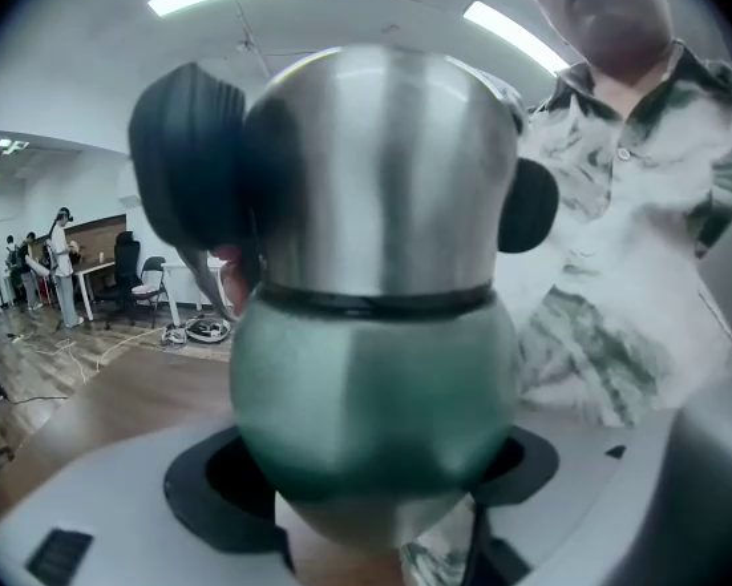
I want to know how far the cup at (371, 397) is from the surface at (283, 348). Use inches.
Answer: about 1.5 inches
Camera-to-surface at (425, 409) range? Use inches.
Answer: about 2.7 inches
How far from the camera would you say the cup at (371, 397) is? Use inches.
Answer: about 2.8 inches
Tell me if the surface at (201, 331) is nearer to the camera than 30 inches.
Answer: no
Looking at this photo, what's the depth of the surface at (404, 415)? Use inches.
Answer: about 2.7 inches
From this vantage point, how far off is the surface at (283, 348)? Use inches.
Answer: about 3.0 inches
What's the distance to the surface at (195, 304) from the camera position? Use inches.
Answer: about 96.5 inches
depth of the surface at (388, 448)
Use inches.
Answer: about 2.7 inches
